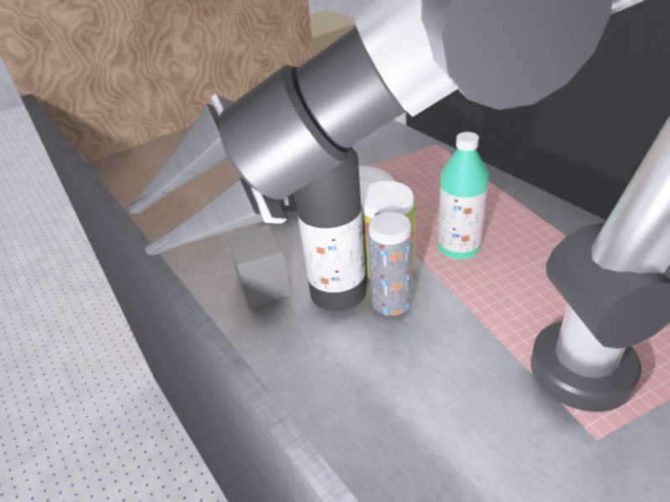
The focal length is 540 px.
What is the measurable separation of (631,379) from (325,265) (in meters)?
0.40

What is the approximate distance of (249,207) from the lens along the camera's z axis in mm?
366

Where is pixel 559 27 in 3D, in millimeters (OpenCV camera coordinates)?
(118, -118, 285)

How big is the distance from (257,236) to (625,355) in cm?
51.9

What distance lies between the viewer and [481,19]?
10.79 inches

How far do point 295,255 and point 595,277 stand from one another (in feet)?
1.61

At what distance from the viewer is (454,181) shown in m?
0.79

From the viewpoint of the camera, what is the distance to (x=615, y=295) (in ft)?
1.75

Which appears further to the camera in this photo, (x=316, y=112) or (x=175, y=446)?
(x=175, y=446)

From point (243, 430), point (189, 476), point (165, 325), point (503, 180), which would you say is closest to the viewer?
point (243, 430)

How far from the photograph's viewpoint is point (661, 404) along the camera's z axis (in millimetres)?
645

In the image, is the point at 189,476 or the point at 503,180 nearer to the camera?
the point at 503,180

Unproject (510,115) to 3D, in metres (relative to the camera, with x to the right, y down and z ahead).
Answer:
(0.468, -0.363, 1.447)

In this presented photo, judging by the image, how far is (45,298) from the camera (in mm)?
2017

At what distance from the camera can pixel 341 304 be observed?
0.80m

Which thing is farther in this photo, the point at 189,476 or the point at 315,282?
the point at 189,476

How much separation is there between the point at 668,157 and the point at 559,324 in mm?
284

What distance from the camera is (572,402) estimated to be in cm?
64.1

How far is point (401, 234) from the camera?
0.70 m

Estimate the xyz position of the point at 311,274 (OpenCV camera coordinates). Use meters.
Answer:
(-0.034, 0.034, 0.784)

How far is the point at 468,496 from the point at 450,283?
1.092 ft

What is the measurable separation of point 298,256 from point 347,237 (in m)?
0.20

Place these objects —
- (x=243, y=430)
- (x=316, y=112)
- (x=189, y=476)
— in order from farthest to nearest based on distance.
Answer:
(x=189, y=476), (x=243, y=430), (x=316, y=112)
